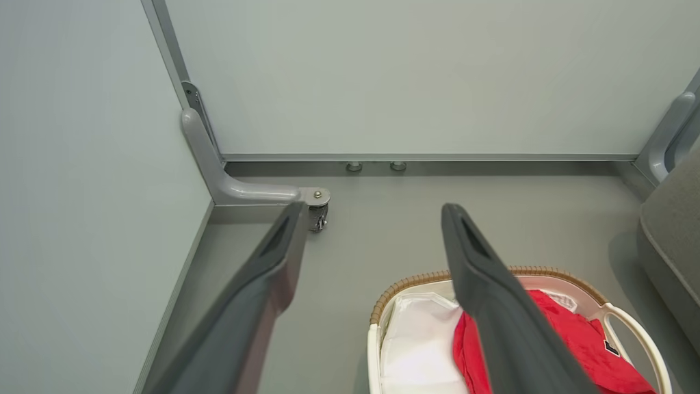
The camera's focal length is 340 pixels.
Pixel (379, 178) — depth? No need to be exact.
0.77m
Pixel (324, 55): less than 0.4m from camera? Reply YES or NO.
NO
What's the z-distance of pixel (386, 362) from the camera? No need to be exact.
0.42m
Could you estimate how far pixel (540, 138) is from the camera? No need to be exact.
0.69m
